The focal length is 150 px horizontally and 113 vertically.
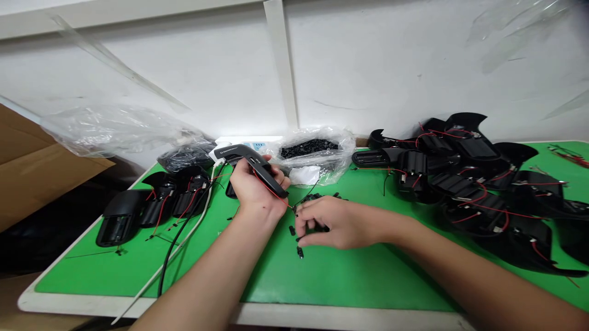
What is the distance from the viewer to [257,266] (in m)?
0.223

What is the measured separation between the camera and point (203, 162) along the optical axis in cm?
35.1

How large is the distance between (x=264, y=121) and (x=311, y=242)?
1.077 ft

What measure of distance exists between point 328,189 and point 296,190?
2.71 inches

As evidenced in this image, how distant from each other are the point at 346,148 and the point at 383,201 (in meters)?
0.159

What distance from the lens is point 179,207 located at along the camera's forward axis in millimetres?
284

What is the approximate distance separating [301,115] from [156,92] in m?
0.299

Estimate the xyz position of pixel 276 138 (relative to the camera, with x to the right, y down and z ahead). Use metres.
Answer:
(-0.054, -0.092, 0.367)

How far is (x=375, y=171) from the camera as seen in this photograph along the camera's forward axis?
1.100ft

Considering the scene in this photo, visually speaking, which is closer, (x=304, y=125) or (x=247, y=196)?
(x=247, y=196)

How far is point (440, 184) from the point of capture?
0.269 metres

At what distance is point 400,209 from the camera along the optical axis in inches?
10.52

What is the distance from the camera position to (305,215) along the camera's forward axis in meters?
0.202

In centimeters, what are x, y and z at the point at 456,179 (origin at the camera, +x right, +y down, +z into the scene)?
(30.0, 3.4, 27.4)

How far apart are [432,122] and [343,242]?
0.410 meters

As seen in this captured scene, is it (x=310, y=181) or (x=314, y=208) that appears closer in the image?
(x=314, y=208)

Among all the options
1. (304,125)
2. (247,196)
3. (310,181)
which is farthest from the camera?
(304,125)

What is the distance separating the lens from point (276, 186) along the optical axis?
0.644 feet

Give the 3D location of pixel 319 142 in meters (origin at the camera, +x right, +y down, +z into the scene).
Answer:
(0.057, -0.083, 0.388)

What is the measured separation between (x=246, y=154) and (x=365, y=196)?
24.7cm

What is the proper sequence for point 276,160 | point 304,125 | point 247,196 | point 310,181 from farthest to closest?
1. point 304,125
2. point 310,181
3. point 276,160
4. point 247,196

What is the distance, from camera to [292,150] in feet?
1.211

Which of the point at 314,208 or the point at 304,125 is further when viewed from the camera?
the point at 304,125
